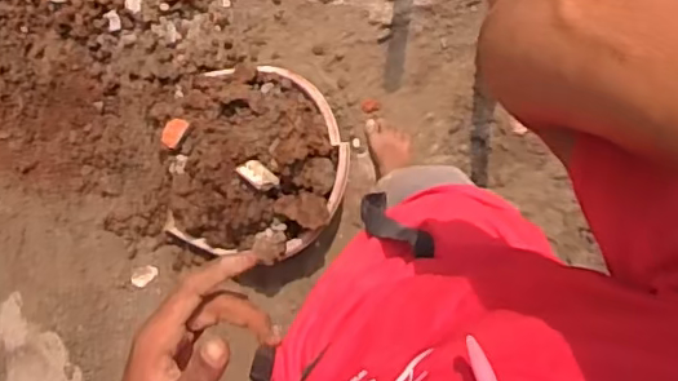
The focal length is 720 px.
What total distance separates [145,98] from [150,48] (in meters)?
0.12

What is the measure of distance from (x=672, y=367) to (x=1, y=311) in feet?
5.59

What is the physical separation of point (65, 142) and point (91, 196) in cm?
19.1

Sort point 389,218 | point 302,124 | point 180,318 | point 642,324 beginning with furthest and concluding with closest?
point 302,124 > point 389,218 > point 180,318 > point 642,324

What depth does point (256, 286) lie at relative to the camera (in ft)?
5.40

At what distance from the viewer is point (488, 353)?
324mm

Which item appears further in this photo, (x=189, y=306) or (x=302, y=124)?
(x=302, y=124)

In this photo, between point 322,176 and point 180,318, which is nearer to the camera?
point 180,318

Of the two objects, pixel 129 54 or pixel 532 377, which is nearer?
pixel 532 377

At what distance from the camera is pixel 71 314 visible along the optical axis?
1700 mm

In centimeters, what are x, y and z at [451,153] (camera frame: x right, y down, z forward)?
(25.4, -8.5, 164.8)

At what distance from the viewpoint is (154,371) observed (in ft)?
1.51

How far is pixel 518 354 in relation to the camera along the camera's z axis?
31.5 centimetres

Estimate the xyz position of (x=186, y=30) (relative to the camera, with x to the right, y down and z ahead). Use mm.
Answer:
(-354, -372, 1653)

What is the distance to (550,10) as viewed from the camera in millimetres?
301

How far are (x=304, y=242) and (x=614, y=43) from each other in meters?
1.31

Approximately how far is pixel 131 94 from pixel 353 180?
0.58 meters

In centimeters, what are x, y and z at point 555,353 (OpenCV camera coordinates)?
(9.1, 6.8, 30.8)

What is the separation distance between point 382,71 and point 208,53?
0.41 meters

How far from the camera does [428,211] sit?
0.67 metres

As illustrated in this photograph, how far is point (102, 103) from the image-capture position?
1.79 meters

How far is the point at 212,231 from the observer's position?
5.280 ft

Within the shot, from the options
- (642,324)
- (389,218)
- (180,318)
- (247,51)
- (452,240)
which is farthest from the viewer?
(247,51)
